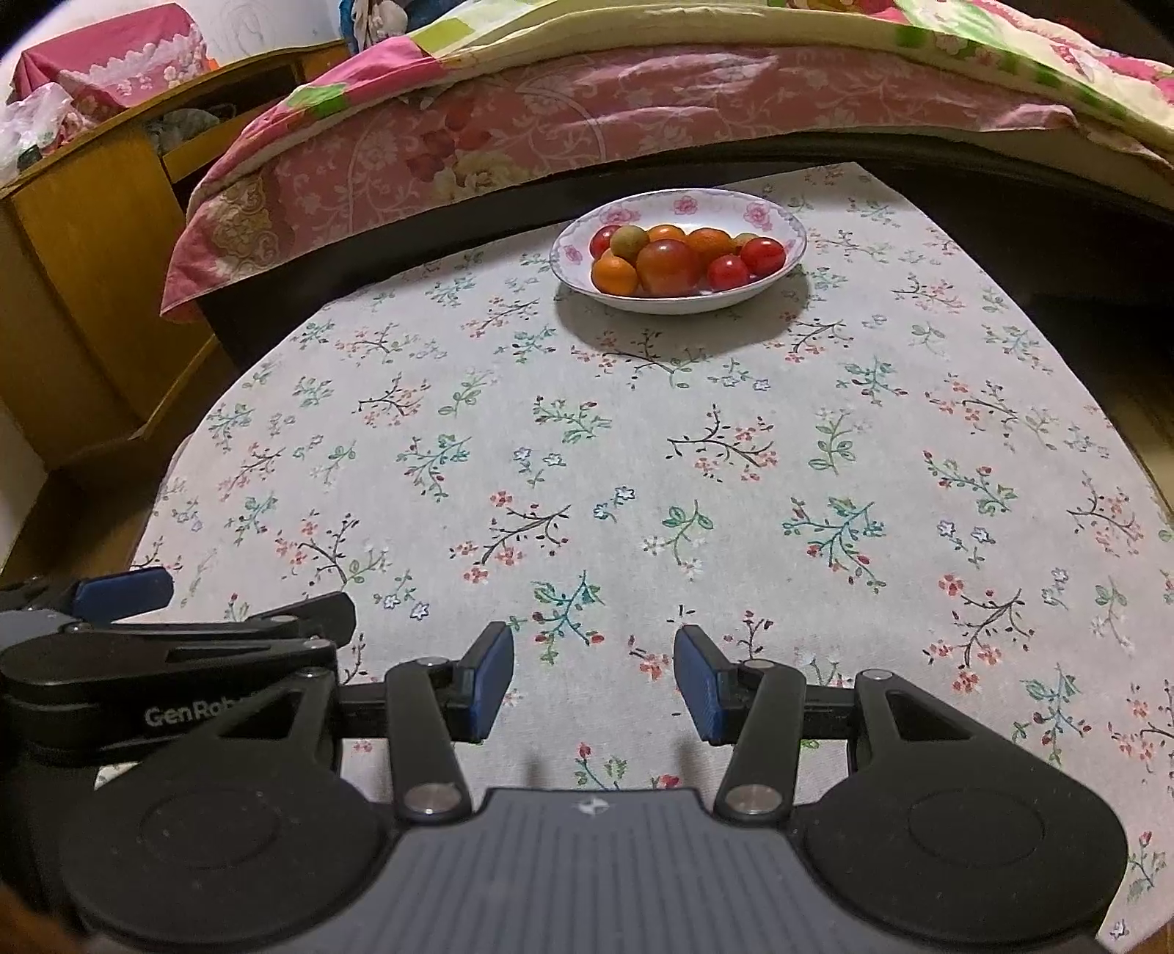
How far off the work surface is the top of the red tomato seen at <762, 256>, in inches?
approximately 1.5 inches
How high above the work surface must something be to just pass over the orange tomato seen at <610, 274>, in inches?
approximately 1.5 inches
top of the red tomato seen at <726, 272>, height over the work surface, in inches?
approximately 1.2 inches
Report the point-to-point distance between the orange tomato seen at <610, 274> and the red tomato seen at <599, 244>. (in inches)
approximately 2.4 inches
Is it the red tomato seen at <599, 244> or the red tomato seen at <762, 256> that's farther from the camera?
the red tomato seen at <599, 244>
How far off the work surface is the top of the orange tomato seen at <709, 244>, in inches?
approximately 1.5 inches
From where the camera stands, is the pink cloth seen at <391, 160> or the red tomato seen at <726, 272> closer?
the red tomato
